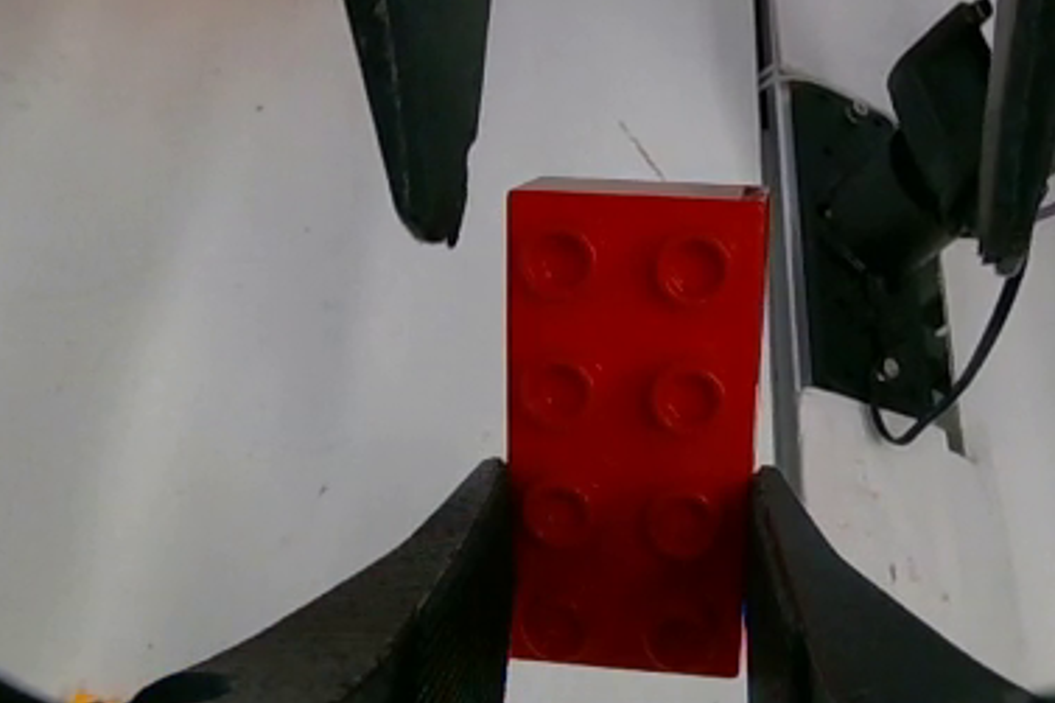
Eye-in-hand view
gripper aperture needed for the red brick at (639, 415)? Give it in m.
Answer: 0.030 m
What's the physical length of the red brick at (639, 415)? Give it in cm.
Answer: 6.1 cm
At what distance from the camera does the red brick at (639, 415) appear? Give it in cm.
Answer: 13.6 cm
